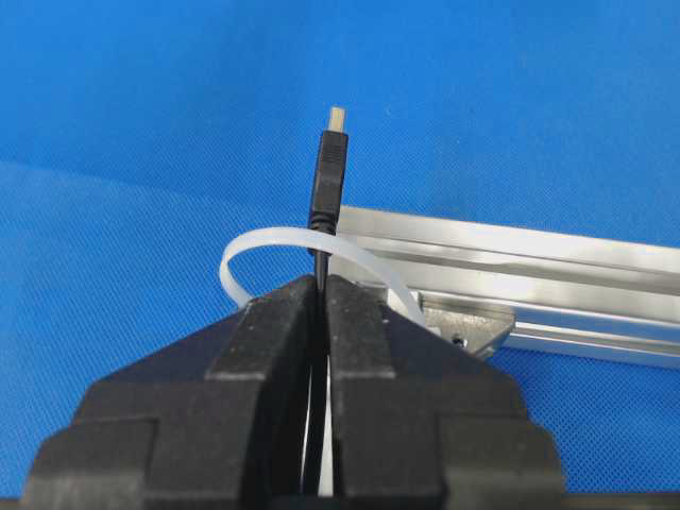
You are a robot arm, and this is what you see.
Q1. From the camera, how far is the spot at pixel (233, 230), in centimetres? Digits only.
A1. 24

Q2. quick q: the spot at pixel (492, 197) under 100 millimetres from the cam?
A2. no

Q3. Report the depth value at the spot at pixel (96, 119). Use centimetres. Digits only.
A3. 26

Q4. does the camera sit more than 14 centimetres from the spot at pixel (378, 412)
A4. no

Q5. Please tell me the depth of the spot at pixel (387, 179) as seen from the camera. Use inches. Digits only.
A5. 10

